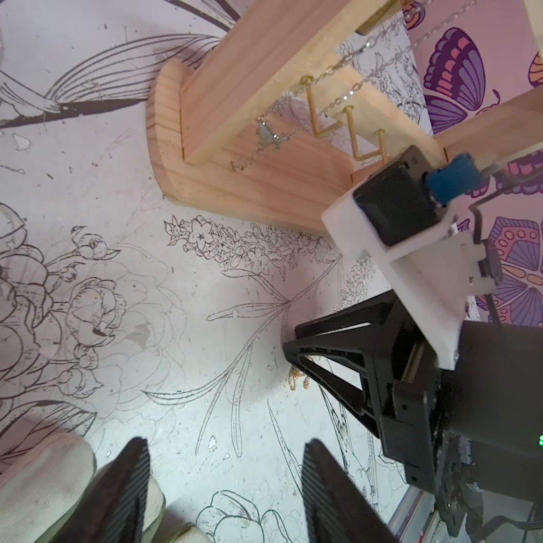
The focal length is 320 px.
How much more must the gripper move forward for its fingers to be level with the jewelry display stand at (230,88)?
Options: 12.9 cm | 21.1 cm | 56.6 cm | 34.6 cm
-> 12.9 cm
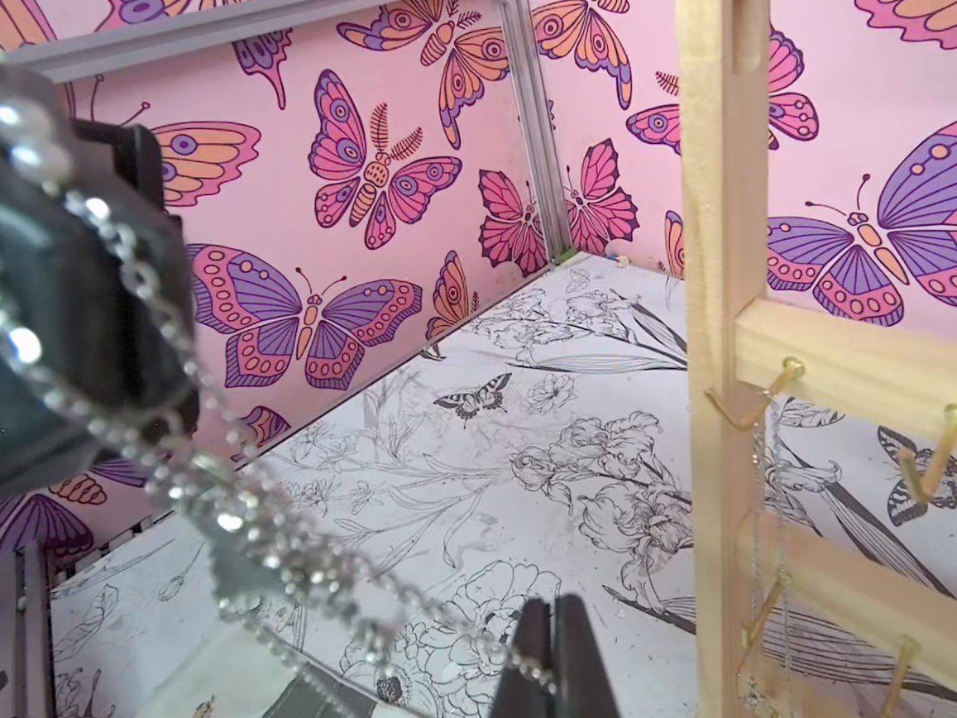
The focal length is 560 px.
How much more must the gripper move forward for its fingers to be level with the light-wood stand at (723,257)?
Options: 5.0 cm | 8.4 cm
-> 8.4 cm
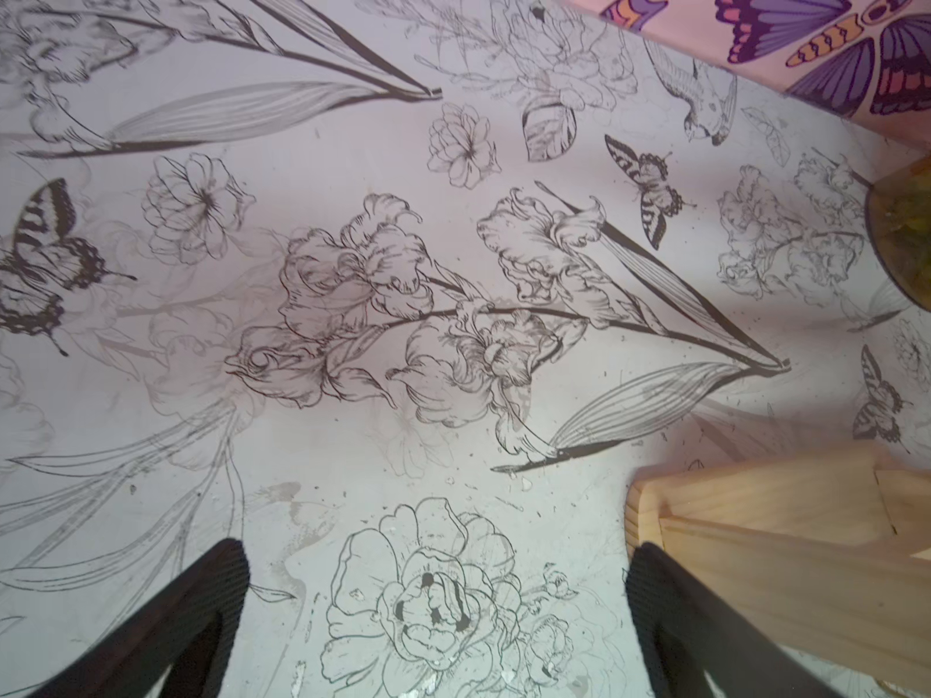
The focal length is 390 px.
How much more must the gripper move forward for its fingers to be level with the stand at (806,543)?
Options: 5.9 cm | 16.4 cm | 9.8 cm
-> 5.9 cm
